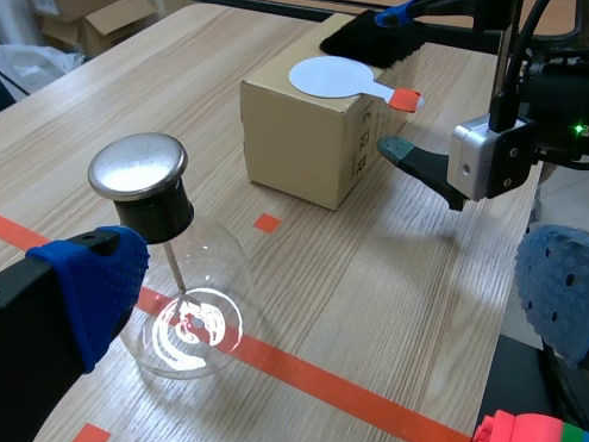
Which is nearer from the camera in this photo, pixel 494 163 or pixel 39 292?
pixel 39 292

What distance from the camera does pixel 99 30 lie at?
1989mm

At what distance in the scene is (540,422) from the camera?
0.24 m

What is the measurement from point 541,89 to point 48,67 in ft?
6.74

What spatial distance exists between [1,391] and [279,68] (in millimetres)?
366

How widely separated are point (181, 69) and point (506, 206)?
443 mm

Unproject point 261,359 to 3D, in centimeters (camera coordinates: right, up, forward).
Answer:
(-2.3, -9.6, 32.2)

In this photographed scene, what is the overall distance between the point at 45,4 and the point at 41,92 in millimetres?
1686

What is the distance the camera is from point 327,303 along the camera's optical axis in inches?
14.00

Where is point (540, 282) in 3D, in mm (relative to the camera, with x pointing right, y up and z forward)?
(53, -13, 99)

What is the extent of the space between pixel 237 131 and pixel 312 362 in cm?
29.0

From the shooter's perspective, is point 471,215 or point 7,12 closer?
point 471,215

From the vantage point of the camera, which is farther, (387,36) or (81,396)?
(387,36)

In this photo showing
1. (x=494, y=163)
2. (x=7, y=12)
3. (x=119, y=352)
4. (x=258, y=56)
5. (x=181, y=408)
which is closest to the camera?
(x=494, y=163)

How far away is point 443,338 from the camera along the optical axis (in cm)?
33.1

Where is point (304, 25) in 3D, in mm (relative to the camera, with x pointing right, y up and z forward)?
(15, 303, 725)

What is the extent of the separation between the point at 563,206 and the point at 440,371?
1.42 metres

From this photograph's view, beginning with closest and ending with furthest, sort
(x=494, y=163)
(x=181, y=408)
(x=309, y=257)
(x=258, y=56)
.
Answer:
(x=494, y=163), (x=181, y=408), (x=309, y=257), (x=258, y=56)

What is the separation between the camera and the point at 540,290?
0.324 ft

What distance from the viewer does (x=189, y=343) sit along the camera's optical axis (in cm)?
29.6

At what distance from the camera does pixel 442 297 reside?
0.36 m

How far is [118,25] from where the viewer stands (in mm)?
2038

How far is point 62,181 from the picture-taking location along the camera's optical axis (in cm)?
46.4
